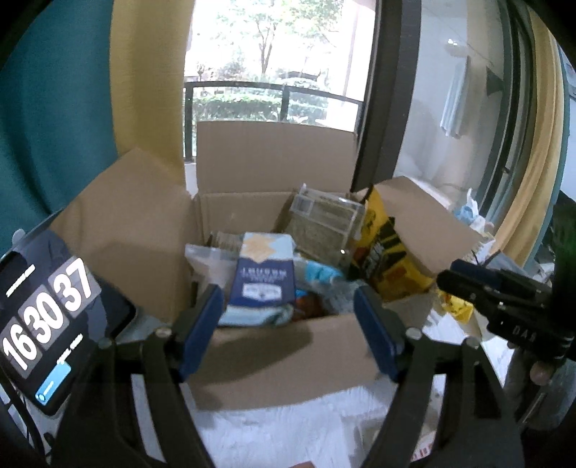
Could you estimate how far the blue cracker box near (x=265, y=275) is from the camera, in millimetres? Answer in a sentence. The blue cracker box near (x=265, y=275) is at a depth of 181 mm.
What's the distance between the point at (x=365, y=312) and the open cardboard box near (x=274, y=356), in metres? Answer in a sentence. The 3D distance between the point at (x=365, y=312) and the open cardboard box near (x=274, y=356) comes to 0.092 m.
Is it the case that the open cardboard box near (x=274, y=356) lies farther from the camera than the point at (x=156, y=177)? No.
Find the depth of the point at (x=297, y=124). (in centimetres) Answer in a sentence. The distance between the lens and the point at (x=297, y=124) is 31.1 cm.
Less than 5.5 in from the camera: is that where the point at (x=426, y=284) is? No.
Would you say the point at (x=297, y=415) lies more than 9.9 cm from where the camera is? Yes.
